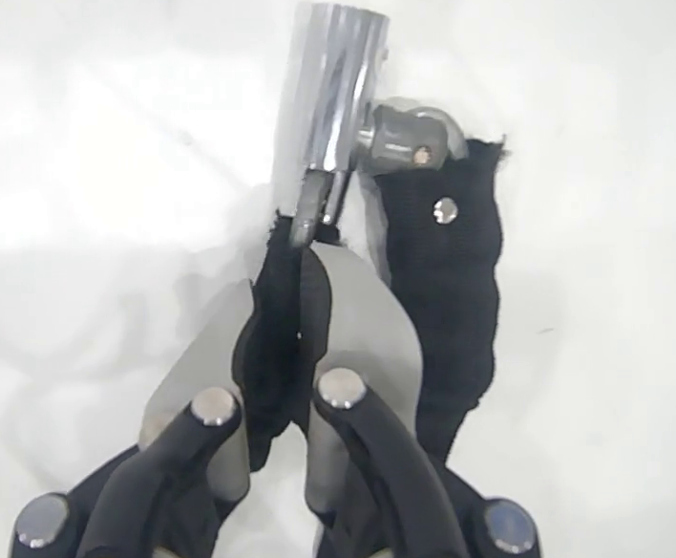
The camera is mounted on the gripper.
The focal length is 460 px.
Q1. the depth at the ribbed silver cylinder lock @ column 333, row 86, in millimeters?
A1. 108 mm

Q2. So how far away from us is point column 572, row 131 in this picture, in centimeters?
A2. 14 cm

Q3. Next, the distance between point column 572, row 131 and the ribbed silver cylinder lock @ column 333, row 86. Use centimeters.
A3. 8 cm

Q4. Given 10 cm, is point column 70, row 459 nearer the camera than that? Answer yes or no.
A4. no

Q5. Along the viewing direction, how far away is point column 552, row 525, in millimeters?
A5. 225 mm

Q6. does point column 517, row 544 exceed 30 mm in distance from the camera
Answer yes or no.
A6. yes

